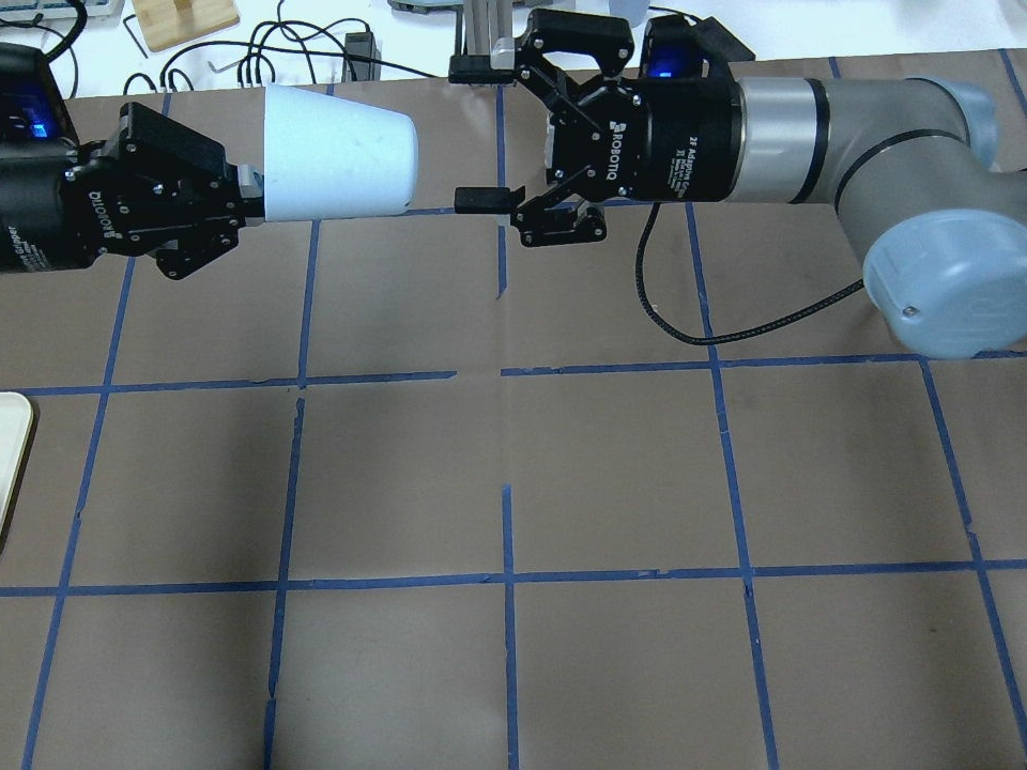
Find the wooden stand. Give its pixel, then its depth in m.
(163, 24), 1.260 m
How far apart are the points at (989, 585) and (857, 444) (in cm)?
18.4
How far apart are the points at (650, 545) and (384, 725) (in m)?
0.325
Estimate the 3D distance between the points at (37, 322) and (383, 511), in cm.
52.1
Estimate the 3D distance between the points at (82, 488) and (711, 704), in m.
0.721
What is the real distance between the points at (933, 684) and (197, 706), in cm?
72.2
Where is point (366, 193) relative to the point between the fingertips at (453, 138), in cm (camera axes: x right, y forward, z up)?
-4.8, -4.2, -4.5
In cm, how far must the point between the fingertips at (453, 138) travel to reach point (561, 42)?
9.3
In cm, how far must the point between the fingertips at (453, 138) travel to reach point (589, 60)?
9.9
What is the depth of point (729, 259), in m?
0.935
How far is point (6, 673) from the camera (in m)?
0.772
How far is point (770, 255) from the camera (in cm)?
93.2
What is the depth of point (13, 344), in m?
0.943
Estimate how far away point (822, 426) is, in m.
0.835
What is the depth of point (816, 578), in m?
0.768
